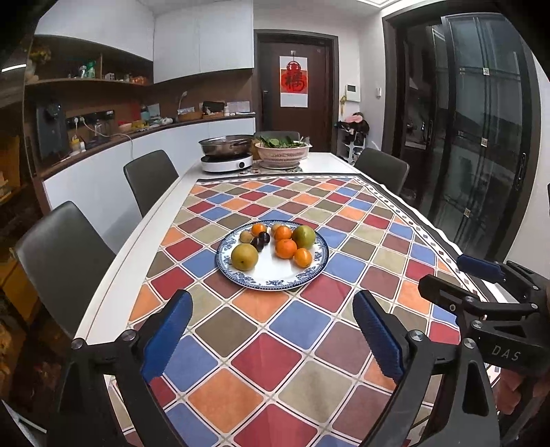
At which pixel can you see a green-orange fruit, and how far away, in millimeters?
(303,236), 406 millimeters

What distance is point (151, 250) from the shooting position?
43.5cm

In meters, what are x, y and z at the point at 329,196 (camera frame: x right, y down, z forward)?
(0.184, -0.121, 0.669)

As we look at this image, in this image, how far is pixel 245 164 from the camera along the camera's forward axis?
2.989 feet

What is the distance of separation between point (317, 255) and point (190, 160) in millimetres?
1977

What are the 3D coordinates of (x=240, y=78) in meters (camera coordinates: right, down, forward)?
(-0.349, -1.664, 1.797)

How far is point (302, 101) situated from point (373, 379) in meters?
2.659

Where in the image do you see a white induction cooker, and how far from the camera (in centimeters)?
[227, 162], 86.3 centimeters

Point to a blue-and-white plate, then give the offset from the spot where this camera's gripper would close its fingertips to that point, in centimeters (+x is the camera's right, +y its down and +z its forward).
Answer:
[272, 275], offset (-0.1, 3.9, 23.9)

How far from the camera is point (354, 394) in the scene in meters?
0.187

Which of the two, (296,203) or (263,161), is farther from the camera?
(263,161)

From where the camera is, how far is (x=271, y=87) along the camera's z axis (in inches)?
80.66

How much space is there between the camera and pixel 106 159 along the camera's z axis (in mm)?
880

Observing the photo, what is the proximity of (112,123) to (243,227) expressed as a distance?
1.728m

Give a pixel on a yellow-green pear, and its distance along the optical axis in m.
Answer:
[244,257], 0.359 m

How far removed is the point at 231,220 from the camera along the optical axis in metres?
0.548

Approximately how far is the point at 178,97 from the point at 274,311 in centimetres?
242.4

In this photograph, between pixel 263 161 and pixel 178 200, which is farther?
pixel 263 161

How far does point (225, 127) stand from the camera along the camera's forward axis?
6.073 ft

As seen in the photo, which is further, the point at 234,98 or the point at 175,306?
the point at 234,98

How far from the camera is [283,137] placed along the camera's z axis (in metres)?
1.033
